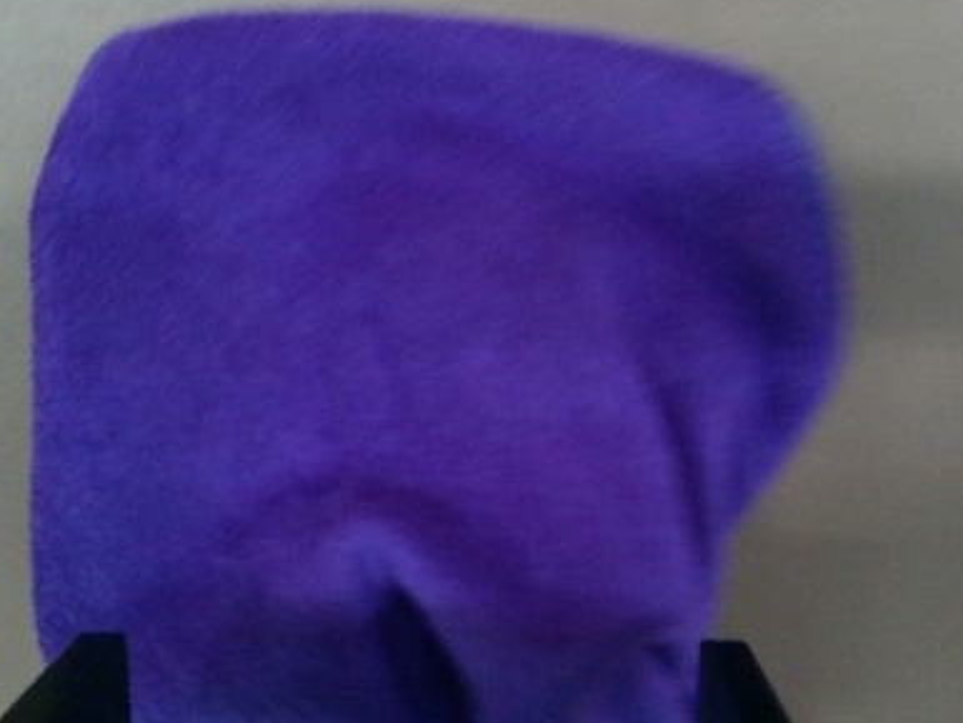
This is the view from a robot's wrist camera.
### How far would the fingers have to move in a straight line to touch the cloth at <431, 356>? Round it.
0.05 m.

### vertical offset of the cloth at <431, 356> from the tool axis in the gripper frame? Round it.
Up: 0.05 m.

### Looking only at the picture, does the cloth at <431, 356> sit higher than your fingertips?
Yes.

